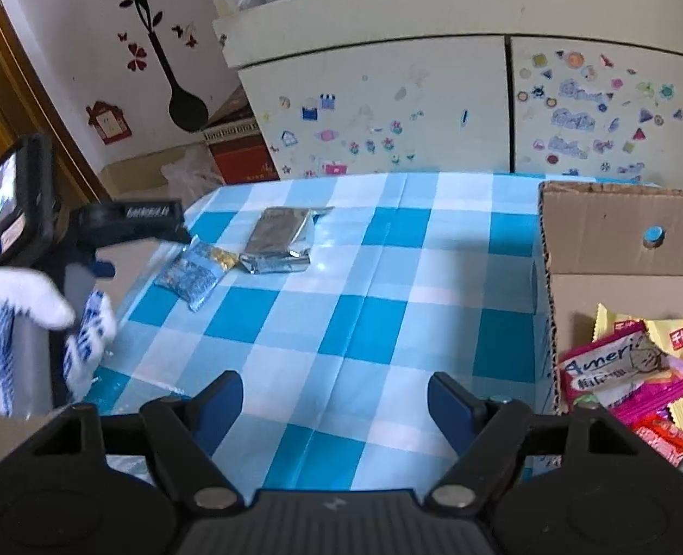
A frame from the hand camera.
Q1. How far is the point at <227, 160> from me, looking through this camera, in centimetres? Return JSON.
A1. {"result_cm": 67.7}

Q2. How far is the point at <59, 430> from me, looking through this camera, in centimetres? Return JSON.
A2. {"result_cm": 6.7}

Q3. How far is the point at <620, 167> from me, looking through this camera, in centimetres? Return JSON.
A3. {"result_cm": 32.9}

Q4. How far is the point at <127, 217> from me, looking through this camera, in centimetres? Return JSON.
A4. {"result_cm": 25.7}

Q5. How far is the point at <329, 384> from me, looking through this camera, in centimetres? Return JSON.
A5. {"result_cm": 26.7}

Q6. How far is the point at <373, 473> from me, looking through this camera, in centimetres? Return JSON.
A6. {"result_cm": 21.8}

